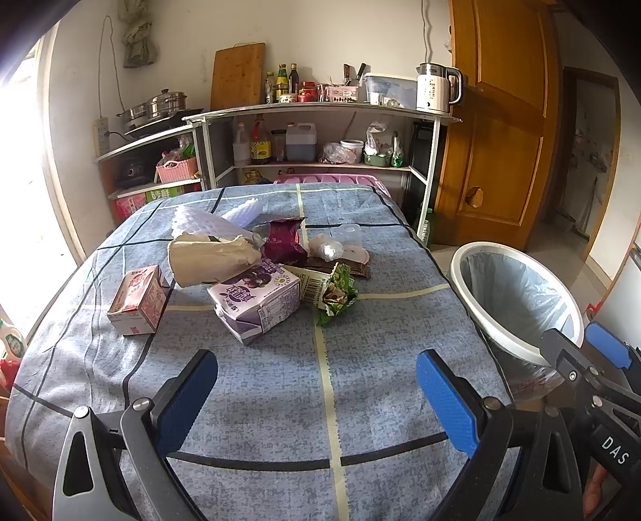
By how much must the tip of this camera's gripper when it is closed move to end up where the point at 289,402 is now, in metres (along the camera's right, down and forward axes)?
(-0.020, 0.053, 0.030)

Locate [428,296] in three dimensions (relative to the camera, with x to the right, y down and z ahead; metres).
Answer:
(0.121, 0.017, 0.249)

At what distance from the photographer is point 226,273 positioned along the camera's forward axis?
22.5cm

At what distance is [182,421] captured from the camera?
0.068 metres

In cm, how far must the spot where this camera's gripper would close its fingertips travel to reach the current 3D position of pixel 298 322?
9.7

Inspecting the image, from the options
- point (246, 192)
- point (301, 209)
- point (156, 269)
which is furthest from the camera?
point (246, 192)

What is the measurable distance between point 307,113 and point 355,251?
4.019ft

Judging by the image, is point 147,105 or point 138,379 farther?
point 147,105

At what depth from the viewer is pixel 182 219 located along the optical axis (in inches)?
10.14

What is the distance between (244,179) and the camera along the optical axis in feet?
4.404

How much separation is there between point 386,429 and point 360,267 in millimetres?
180

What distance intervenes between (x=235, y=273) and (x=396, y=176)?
4.495 feet

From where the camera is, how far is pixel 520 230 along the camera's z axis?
115.8 centimetres

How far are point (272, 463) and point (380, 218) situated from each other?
0.369m

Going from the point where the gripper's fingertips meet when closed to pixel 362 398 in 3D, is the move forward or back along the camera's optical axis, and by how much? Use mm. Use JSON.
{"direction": "forward", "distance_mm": 33}

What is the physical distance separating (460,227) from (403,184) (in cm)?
42.8

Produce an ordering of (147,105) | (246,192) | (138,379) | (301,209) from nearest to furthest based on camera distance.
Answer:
1. (138,379)
2. (301,209)
3. (246,192)
4. (147,105)

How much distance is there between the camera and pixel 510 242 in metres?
1.223

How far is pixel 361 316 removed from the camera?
0.746 feet

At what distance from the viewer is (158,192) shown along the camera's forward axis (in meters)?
1.043

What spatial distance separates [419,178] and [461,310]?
1052mm

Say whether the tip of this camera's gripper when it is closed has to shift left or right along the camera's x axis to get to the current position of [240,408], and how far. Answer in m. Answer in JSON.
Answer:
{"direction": "left", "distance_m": 0.055}

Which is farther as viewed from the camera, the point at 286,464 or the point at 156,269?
the point at 156,269

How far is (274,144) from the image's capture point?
3.858 feet

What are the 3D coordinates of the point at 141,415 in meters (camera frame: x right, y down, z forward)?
(-0.056, 0.043, 0.055)

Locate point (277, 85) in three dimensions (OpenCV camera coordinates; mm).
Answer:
(-217, -1057, 1018)

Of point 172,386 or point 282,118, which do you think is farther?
point 282,118
